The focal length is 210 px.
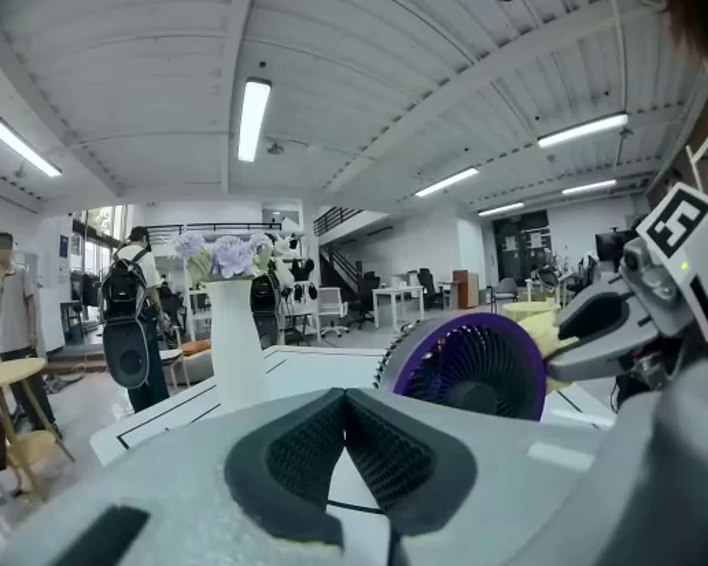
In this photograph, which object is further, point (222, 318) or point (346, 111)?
point (346, 111)

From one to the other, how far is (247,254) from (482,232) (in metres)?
5.942

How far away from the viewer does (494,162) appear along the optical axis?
2.979 m

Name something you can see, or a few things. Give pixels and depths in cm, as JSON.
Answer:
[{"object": "white vase", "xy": [233, 343], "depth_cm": 29.3}]

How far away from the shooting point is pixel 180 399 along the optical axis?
31.4cm

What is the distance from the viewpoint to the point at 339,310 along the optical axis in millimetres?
3408

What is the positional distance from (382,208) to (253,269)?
469.0 cm

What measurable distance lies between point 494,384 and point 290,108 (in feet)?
8.705

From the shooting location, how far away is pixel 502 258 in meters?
4.902

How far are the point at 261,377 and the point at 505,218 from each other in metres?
6.455

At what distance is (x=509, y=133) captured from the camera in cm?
217.6

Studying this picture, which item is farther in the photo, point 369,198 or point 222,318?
point 369,198

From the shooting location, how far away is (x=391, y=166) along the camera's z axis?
321.4 cm

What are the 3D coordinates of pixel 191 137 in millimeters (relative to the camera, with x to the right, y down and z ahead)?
(-1904, -1748, 1749)

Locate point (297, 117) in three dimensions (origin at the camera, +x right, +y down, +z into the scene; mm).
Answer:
(-618, -1873, 1915)

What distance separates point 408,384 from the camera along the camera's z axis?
142 mm

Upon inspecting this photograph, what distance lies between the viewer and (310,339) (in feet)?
10.929

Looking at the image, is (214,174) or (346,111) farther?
(214,174)
